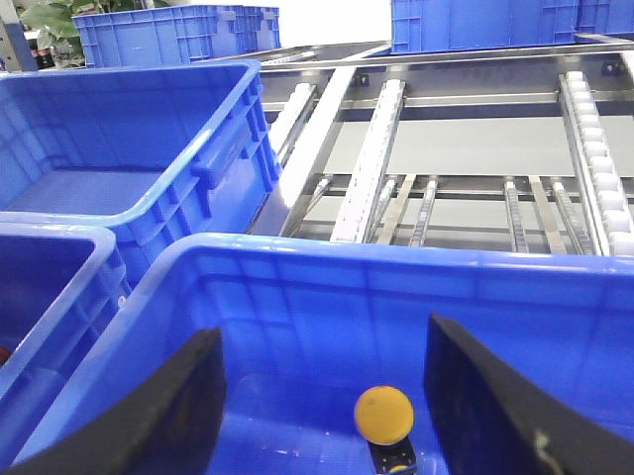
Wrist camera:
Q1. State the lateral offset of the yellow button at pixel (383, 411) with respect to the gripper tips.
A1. right: 4.2 cm

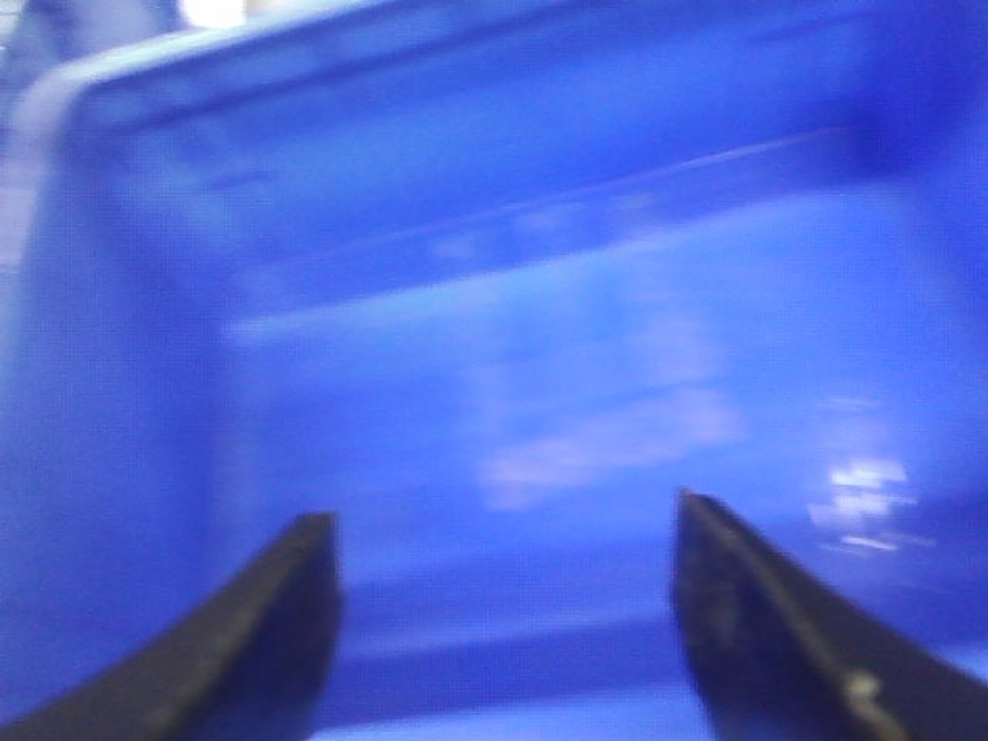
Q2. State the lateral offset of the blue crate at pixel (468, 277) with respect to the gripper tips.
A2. left: 1.8 cm

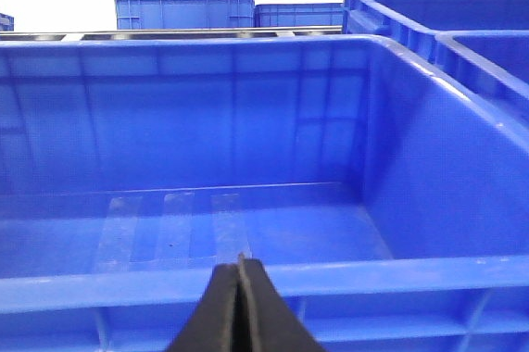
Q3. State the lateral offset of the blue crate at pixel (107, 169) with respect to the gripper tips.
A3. left: 13.2 cm

